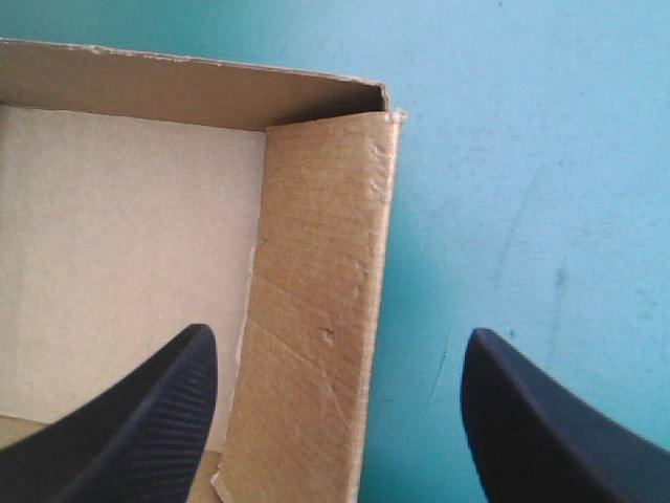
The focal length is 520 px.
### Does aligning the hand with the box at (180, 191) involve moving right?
nope

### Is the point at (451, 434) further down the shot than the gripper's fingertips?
yep

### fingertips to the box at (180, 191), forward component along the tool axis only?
16.7 cm

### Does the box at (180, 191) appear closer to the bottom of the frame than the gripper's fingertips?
nope

